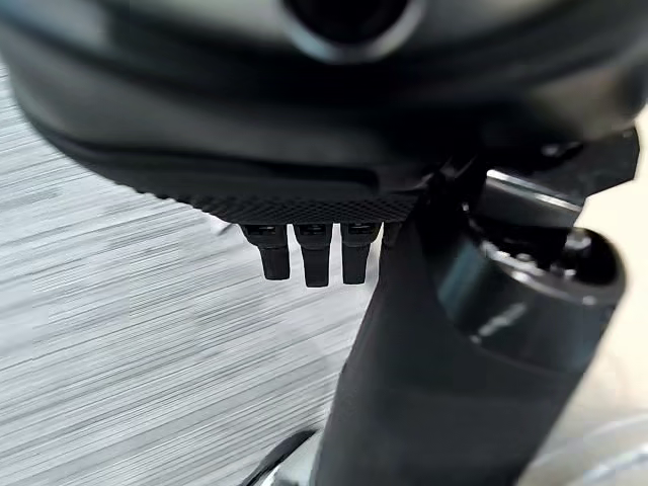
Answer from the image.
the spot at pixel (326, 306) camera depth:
67.6 cm
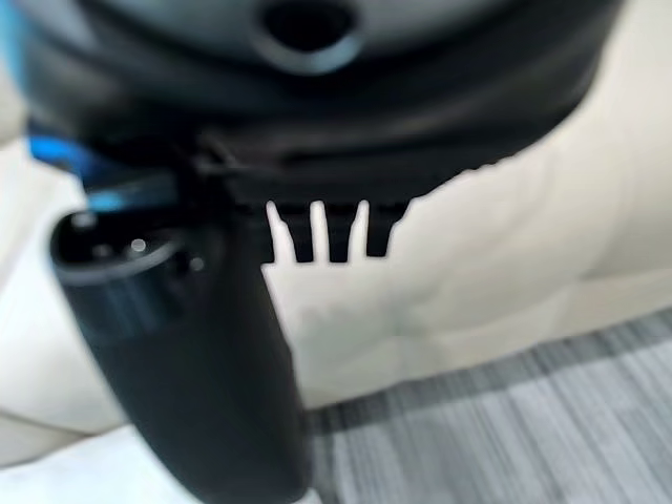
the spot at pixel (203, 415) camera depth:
8.3 cm
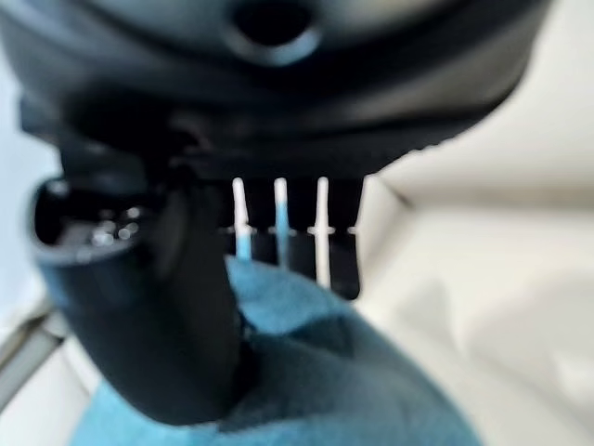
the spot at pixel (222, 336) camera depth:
8.4 cm
